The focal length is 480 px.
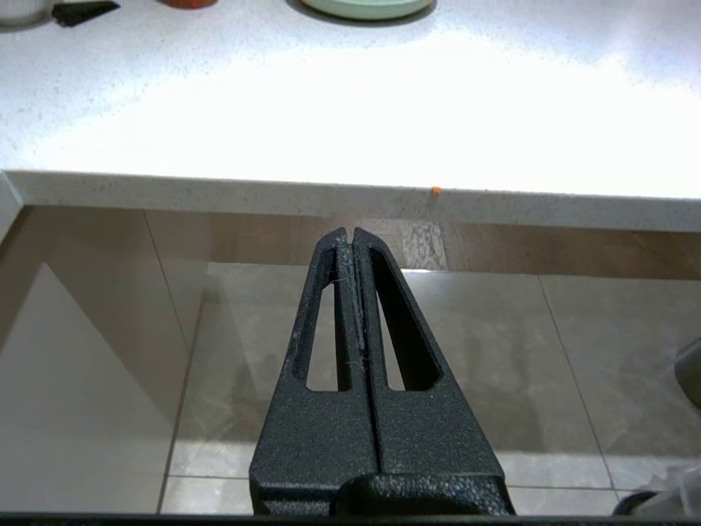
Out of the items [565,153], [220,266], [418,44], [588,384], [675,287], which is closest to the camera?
[565,153]

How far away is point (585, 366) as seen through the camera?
4.285 ft

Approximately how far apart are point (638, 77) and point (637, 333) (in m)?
1.062

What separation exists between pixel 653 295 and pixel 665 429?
440mm

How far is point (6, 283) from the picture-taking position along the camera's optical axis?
0.376 metres

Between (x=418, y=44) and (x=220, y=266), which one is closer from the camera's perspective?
(x=418, y=44)

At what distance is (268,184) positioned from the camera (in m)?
0.370

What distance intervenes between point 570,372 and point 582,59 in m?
0.947

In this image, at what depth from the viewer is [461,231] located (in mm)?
1596

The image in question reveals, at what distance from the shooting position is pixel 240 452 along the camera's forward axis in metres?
1.053

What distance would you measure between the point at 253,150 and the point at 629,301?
55.74 inches

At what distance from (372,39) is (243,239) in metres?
1.013

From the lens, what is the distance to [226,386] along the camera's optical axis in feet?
3.778

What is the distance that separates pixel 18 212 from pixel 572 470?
119.5 centimetres

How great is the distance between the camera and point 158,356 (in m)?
0.841

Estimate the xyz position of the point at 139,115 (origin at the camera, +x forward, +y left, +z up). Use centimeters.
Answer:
(40.8, 18.7, 13.0)

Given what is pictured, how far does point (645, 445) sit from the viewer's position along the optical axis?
3.861 feet

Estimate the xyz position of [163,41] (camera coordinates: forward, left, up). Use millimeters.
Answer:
(504, 204, 241)

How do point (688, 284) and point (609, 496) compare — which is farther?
point (688, 284)

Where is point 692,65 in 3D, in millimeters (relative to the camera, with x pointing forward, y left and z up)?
(570, -382, 222)

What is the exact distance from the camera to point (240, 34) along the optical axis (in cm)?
52.7

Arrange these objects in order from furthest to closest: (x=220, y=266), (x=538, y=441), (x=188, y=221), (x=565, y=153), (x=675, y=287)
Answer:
(x=675, y=287) → (x=220, y=266) → (x=538, y=441) → (x=188, y=221) → (x=565, y=153)

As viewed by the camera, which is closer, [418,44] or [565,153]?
[565,153]
